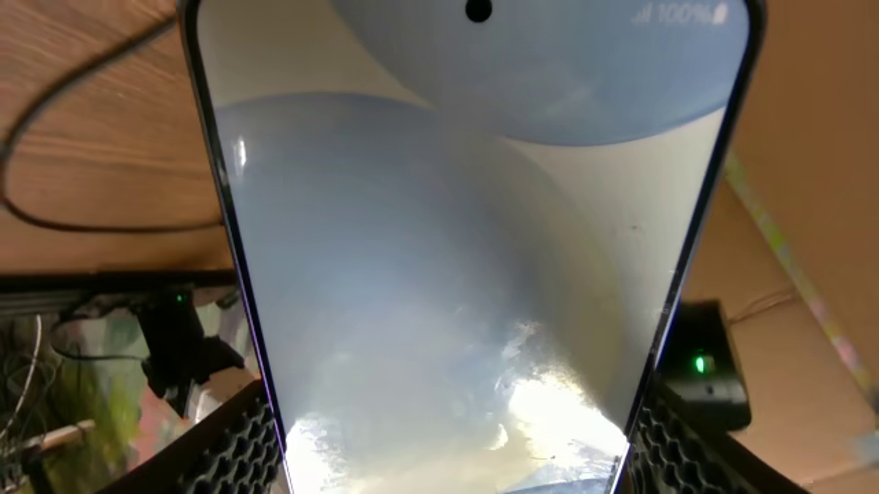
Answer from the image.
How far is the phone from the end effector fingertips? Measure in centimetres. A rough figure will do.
6 centimeters
